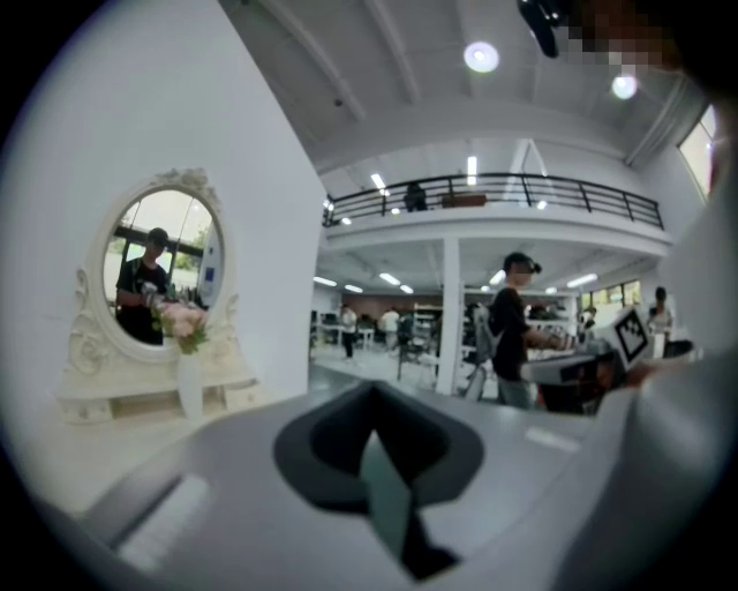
The distance from the camera to the point at <337, 249> is 3.4 meters.
Relative to the camera, the point at <426, 264> sits at a depth of 4.3 meters.
Relative to the camera, the point at <442, 166> is deeper than the point at <260, 207> by 3.4 meters.
Measured in 3D, the distance from the point at <337, 249> to the point at <426, 264> is 2.3 meters.
As the crow flies, the point at <445, 357> to the point at <521, 211> is 2.6 meters.
